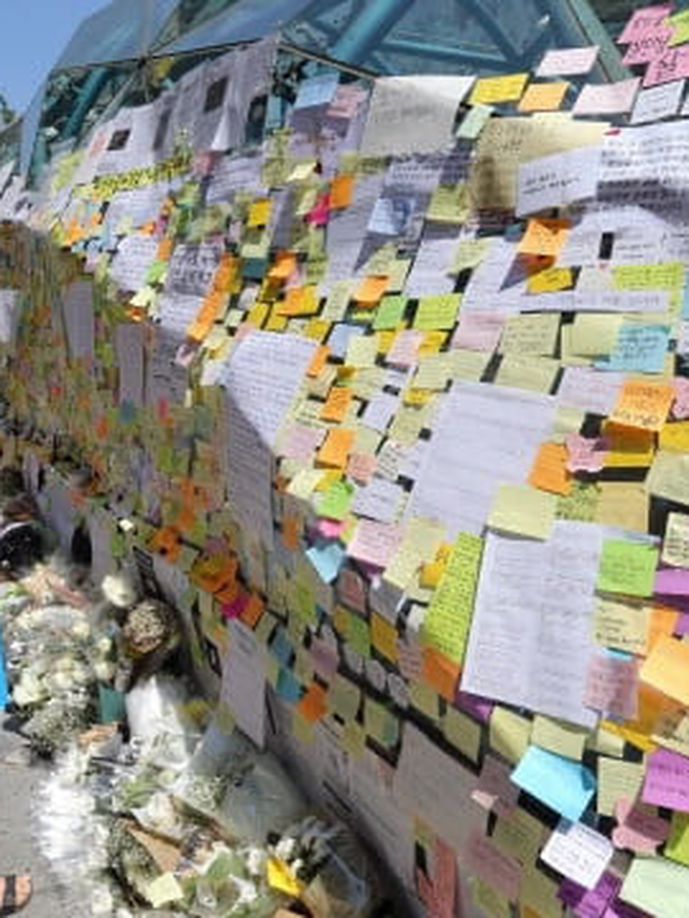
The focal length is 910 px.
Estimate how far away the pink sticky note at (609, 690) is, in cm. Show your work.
Edges: (612, 650), (612, 720)
Physical span: about 12.9 cm
Apparent span = 720 - 650 = 70 px
Depth = focal length * physical span / apparent span = 910 * 12.9 / 70 = 167.7 cm
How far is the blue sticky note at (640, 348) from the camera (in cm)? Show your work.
Edges: (599, 362), (665, 362)
Physical span: about 12.9 cm
Apparent span = 665 - 599 = 66 px
Depth = focal length * physical span / apparent span = 910 * 12.9 / 66 = 177.9 cm
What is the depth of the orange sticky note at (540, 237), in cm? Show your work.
Edges: (520, 237), (567, 237)
Physical span: about 10.5 cm
Apparent span = 567 - 520 = 47 px
Depth = focal length * physical span / apparent span = 910 * 10.5 / 47 = 203.3 cm
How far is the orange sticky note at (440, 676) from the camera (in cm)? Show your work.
Edges: (423, 646), (452, 700)
Physical span: about 13.3 cm
Apparent span = sqrt((452 - 423)^2 + (700 - 646)^2) = 61 px
Depth = focal length * physical span / apparent span = 910 * 13.3 / 61 = 198.4 cm
